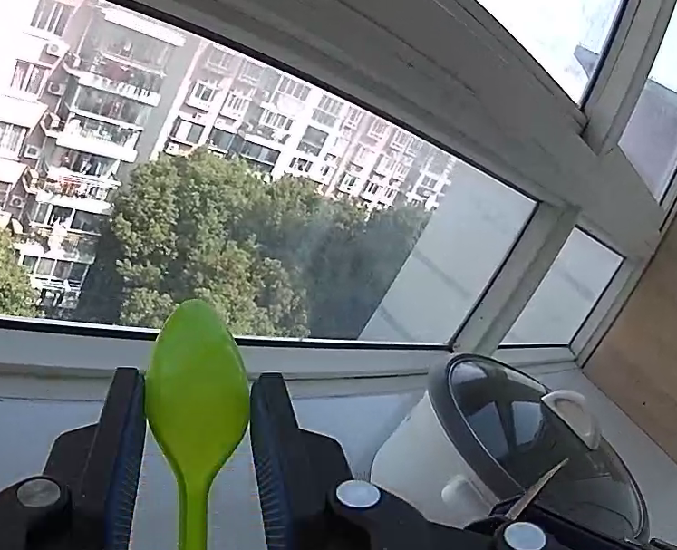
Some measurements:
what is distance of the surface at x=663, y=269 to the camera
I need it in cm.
The camera is 131.3 cm from the surface at x=663, y=269.
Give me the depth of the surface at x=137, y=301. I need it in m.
0.492 m.
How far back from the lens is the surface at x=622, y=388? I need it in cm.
It's about 134.5 cm away.
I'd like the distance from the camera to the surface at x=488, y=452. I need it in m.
It's about 0.393 m away.
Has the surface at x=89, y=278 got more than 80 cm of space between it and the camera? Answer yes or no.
no
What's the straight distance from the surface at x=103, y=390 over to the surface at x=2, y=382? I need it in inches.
Straight line: 3.7 in.
